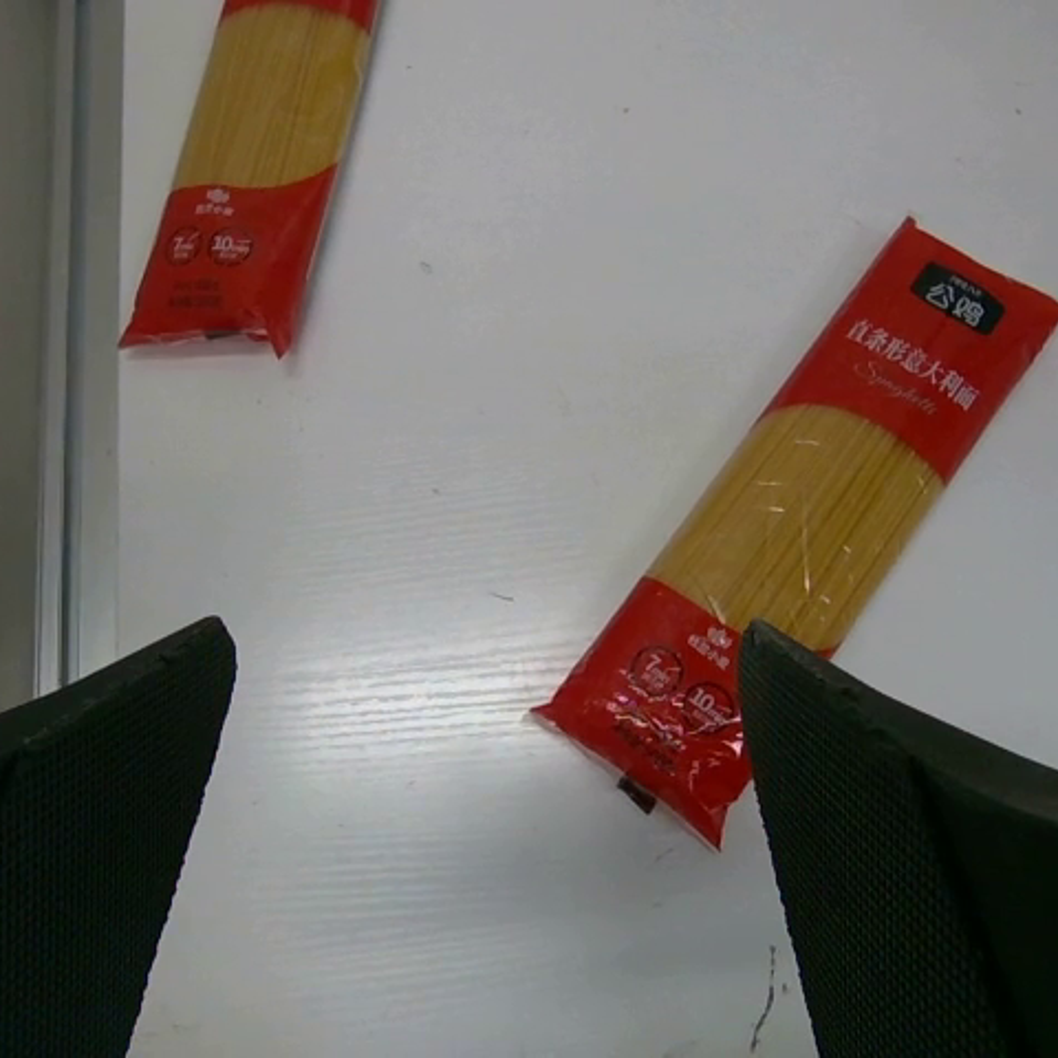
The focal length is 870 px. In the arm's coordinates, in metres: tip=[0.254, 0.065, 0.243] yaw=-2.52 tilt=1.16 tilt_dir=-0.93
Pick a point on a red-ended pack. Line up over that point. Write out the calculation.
Red-ended pack: pixel (281, 89)
Spot straight below the gripper: (524, 726)
Offset right in the picture ≈ -0.122 m
Offset up in the picture ≈ 0.304 m
Picture right, in the arm's axes = (cos(yaw), sin(yaw)) = (cos(-2.52), sin(-2.52)) = (-0.813, -0.582)
Picture up, in the arm's axes = (-sin(yaw), cos(yaw)) = (0.582, -0.813)
Move = offset right × picture right + offset up × picture up = -0.122 × (-0.813, -0.582) + 0.304 × (0.582, -0.813) = (0.276, -0.176) m
New position = tip + move = (0.254, 0.065) + (0.276, -0.176) = (0.530, -0.111) m
Length of the move = √(0.276² + (-0.176)²) = 0.327 m
Lined up before moving (within 0.02 m)? 0.327 ≥ 0.02, so no
